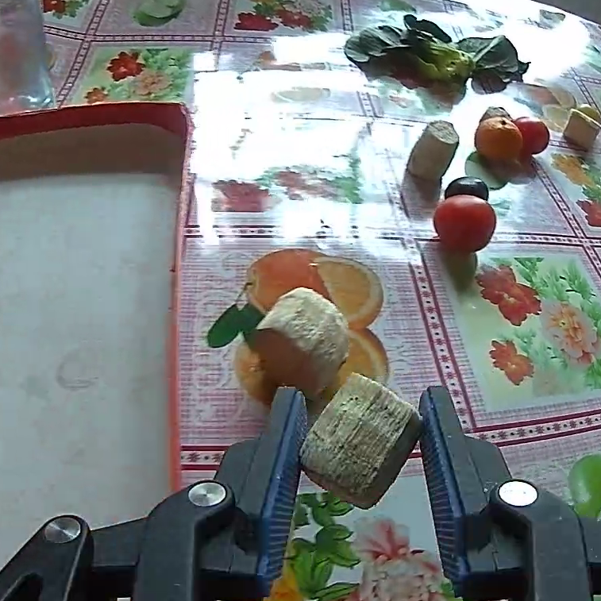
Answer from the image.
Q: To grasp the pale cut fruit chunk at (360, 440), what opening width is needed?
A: The estimated width of the pale cut fruit chunk at (360, 440) is 2.3 cm.
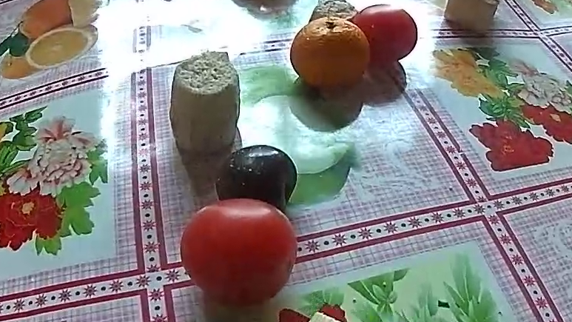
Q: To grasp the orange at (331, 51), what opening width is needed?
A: The estimated width of the orange at (331, 51) is 3.5 cm.
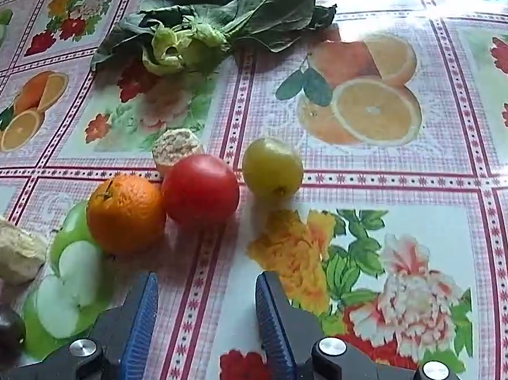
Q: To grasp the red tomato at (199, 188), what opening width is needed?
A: The estimated width of the red tomato at (199, 188) is 3.1 cm.
